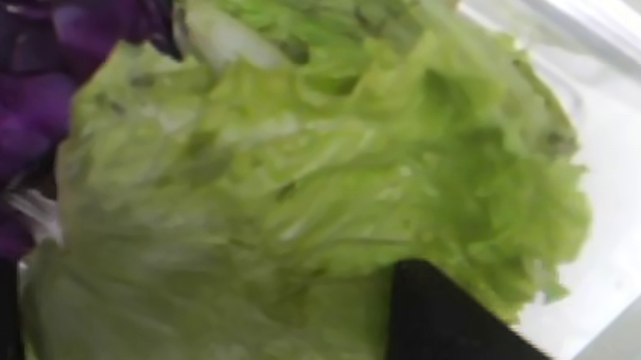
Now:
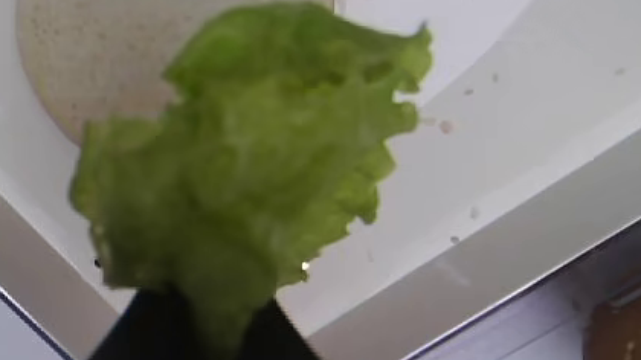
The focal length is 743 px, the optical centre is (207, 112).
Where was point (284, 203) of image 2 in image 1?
moved
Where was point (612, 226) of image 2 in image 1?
out of view
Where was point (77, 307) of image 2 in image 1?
out of view
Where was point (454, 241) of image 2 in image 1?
out of view
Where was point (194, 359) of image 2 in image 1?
on the gripper
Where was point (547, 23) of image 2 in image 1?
out of view
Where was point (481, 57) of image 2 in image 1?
out of view
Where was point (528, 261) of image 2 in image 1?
out of view
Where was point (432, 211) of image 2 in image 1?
out of view
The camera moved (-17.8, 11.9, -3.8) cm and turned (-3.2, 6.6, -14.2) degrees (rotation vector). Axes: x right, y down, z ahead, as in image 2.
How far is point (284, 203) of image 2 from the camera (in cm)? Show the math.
Match in image 1: it moved, so can't triangulate
Depth ≈ 10.4 cm
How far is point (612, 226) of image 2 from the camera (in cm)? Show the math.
Match in image 1: out of view, so can't triangulate
Depth ≈ 22.4 cm
